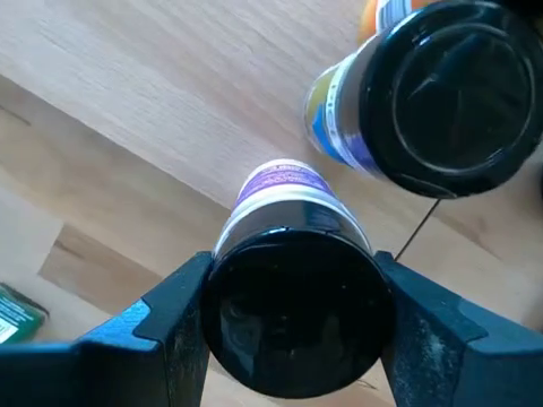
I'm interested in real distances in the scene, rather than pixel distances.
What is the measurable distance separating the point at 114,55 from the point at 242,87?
0.207 feet

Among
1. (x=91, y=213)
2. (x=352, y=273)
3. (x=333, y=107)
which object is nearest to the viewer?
(x=352, y=273)

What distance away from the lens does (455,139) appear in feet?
0.264

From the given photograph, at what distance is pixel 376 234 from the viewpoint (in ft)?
0.647

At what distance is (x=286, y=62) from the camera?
176 millimetres

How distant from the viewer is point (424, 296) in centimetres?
7.7

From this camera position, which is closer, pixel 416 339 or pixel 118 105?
pixel 416 339

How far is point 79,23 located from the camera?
16.8cm

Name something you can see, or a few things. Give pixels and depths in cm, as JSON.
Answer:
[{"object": "dark-lid jar", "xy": [441, 92], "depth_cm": 7.8}]

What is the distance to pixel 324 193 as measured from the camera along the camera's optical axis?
0.114 metres

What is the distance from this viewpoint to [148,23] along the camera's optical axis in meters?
0.169

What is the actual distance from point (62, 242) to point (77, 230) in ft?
0.045

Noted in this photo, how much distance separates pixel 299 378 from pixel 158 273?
0.180 metres

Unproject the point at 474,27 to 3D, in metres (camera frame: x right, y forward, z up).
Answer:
(0.041, 0.076, 0.036)

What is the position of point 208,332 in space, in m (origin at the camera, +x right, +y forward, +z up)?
(-0.014, 0.082, -0.029)

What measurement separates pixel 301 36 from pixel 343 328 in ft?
0.463

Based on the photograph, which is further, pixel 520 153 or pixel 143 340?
pixel 520 153

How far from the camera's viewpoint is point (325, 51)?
0.577 ft
